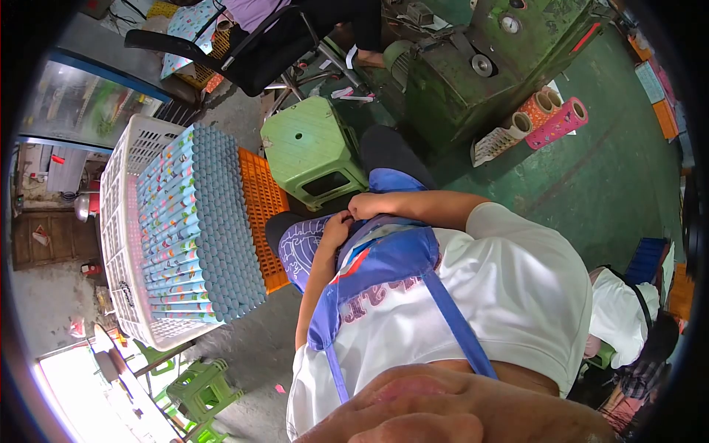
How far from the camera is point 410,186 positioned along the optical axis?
55.0cm

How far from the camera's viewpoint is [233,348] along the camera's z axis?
1365 mm

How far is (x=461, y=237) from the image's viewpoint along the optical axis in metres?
0.251

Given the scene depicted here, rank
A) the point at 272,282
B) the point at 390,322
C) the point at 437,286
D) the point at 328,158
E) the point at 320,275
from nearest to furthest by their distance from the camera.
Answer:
the point at 437,286 < the point at 390,322 < the point at 320,275 < the point at 328,158 < the point at 272,282

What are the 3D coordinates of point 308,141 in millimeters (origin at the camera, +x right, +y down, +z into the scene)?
(-156, -283, 722)

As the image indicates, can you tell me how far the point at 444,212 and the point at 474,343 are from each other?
312mm

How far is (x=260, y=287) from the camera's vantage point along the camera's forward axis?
2.338 feet

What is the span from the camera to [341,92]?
119.3cm

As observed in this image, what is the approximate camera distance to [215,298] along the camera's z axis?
51.2cm

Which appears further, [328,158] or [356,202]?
[328,158]

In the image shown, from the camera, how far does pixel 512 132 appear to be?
0.684m

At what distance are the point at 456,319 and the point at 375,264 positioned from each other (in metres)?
0.131

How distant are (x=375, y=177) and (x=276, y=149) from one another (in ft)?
1.257

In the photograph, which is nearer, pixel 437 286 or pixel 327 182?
pixel 437 286

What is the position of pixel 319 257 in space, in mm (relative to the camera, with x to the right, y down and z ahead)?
(-88, 82, 554)

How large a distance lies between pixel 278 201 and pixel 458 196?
96.3 cm

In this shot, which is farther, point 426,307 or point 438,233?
point 438,233

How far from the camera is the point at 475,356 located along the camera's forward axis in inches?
5.54

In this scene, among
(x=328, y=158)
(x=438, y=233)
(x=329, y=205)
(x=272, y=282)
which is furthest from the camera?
(x=329, y=205)

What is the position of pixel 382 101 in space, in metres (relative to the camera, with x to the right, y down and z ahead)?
(0.155, -0.686, 1.131)

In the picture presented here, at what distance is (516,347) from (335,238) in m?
0.493

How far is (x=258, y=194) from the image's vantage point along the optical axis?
0.953m

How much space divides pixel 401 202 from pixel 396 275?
0.281m
